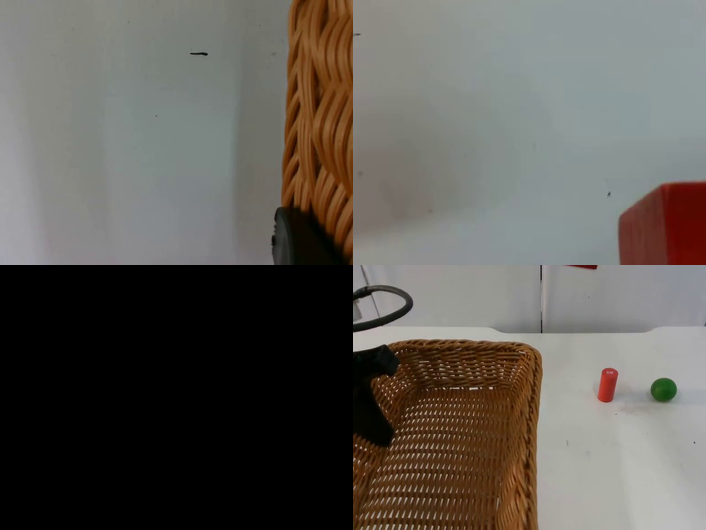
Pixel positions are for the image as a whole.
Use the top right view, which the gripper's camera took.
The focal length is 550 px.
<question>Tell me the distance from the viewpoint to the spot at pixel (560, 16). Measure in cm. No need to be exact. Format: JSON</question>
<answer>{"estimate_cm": 46}</answer>
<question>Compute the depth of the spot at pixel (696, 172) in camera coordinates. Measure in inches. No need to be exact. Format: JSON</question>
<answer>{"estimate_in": 17}</answer>
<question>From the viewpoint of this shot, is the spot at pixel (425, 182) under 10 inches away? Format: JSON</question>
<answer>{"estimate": false}</answer>
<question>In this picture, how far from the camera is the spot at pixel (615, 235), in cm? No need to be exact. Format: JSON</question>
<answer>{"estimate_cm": 41}</answer>
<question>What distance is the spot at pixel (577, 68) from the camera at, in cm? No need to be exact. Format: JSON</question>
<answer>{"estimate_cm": 45}</answer>
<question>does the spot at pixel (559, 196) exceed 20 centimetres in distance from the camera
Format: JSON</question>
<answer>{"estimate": true}</answer>
